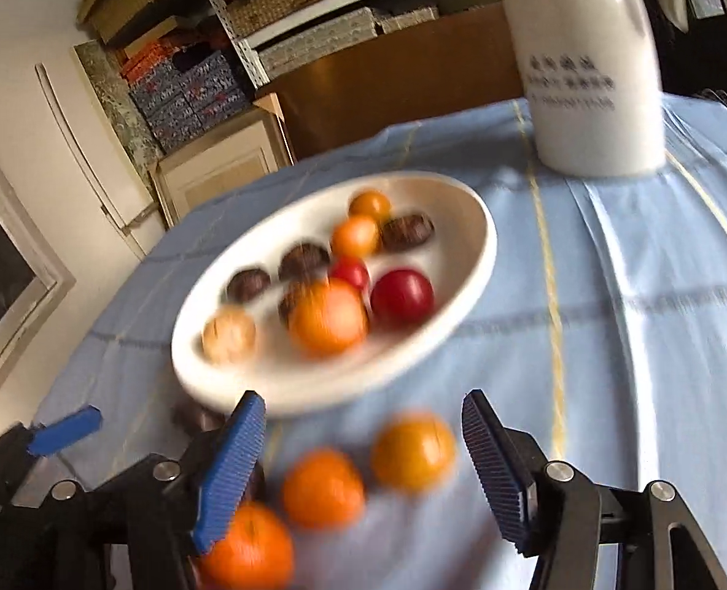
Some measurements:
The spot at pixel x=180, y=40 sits 118.0 centimeters from the camera.
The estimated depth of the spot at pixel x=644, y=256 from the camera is 19.9 centimeters.
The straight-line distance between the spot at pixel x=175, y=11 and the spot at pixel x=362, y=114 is 98.9 centimeters.
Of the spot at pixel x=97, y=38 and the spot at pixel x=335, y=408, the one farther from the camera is the spot at pixel x=97, y=38.
